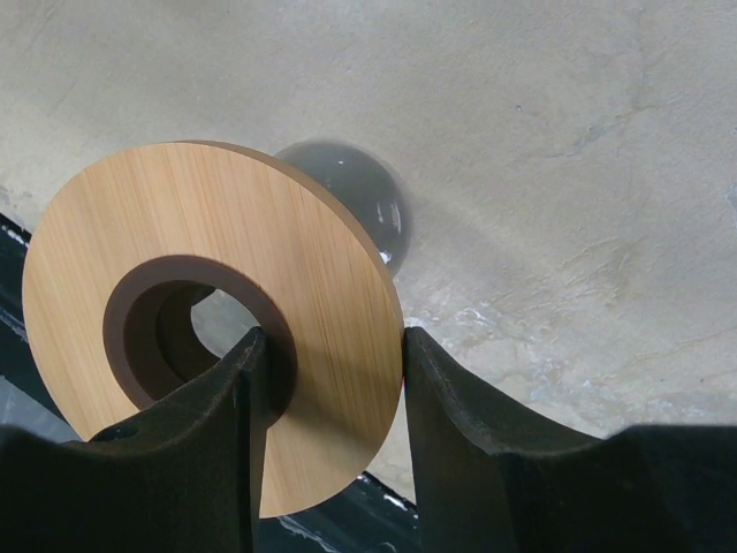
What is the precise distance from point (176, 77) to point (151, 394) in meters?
0.187

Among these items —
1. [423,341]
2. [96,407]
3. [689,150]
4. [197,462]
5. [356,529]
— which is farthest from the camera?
[356,529]

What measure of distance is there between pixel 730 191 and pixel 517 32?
121mm

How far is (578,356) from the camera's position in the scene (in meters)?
0.273

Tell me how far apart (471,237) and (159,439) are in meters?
0.217

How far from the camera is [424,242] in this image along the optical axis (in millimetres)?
269

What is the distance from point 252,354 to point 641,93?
0.212m

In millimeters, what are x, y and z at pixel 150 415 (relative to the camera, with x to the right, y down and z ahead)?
(-37, 24, 82)

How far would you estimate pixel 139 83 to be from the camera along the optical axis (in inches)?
10.63

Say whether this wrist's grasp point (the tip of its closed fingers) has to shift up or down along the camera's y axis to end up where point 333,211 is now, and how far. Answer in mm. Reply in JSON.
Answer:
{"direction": "up", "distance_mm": 34}

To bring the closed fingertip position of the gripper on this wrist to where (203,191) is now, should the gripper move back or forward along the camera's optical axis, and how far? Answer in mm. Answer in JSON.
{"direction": "back", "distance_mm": 21}

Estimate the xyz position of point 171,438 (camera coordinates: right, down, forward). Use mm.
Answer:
(-28, 23, 68)

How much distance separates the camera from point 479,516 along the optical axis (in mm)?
70

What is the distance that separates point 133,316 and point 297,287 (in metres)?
0.054

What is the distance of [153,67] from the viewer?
26.6 cm

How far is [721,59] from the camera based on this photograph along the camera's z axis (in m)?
0.220

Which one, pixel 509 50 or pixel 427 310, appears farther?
pixel 427 310

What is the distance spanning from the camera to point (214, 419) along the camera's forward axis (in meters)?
0.082

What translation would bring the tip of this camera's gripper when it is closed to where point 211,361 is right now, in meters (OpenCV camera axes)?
(-0.045, 0.011, 0.019)

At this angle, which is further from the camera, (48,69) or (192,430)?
(48,69)

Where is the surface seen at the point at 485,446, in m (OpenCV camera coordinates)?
(0.015, 0.023, 0.067)

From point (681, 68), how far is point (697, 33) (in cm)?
1.4

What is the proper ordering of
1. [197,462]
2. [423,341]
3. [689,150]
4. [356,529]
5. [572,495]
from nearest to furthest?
[572,495] → [197,462] → [423,341] → [689,150] → [356,529]

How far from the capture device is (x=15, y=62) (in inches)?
11.01

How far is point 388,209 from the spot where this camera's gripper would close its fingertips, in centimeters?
13.1

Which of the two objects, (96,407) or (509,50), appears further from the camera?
(509,50)

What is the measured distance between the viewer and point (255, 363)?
0.114 metres
